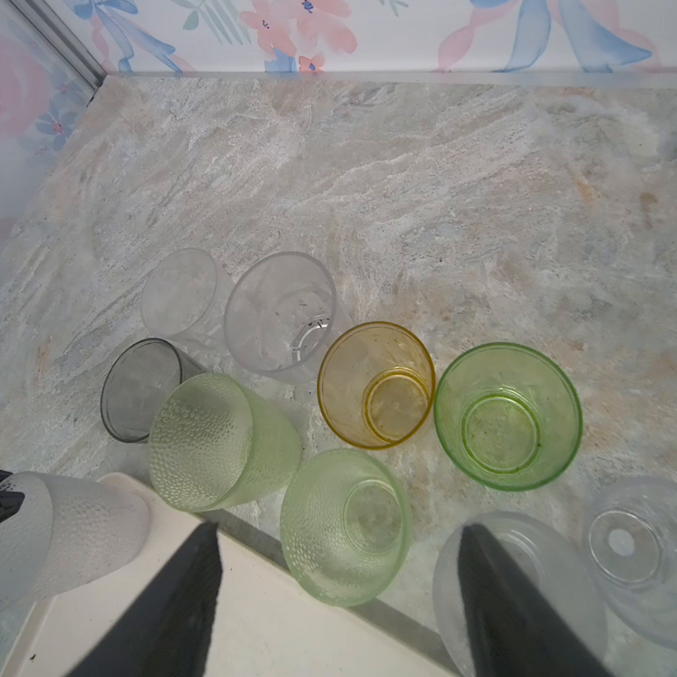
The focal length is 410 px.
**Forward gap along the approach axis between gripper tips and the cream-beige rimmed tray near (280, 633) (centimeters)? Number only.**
9.8

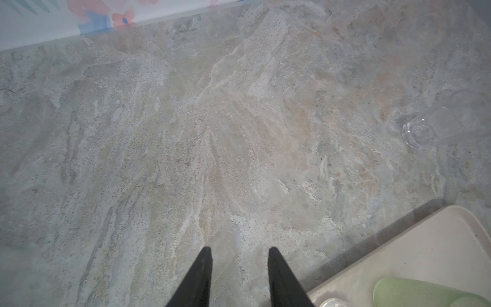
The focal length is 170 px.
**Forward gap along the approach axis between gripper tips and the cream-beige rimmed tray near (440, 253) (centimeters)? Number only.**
9.3

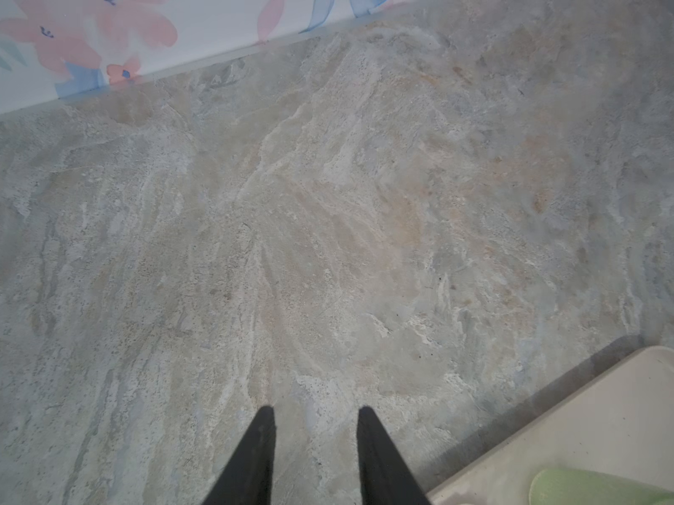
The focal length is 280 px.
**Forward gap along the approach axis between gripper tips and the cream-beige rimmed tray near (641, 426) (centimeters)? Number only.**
9.2

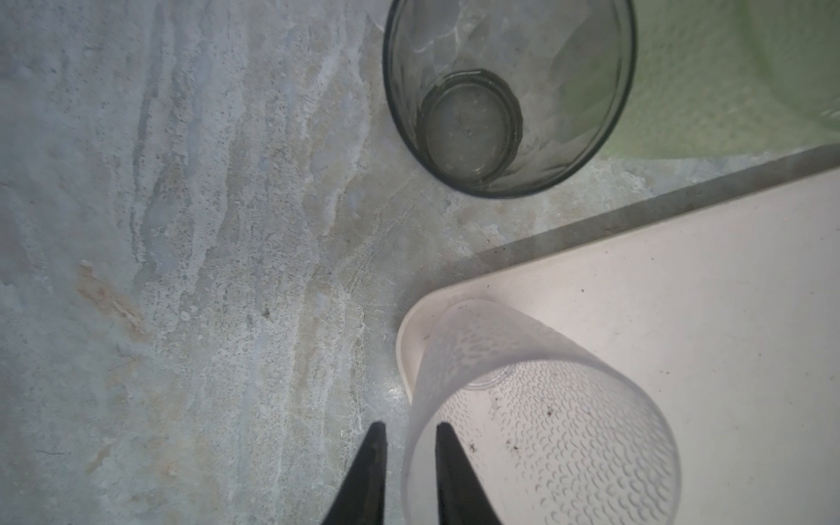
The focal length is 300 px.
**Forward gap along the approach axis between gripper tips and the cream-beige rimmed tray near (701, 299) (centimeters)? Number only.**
8.2

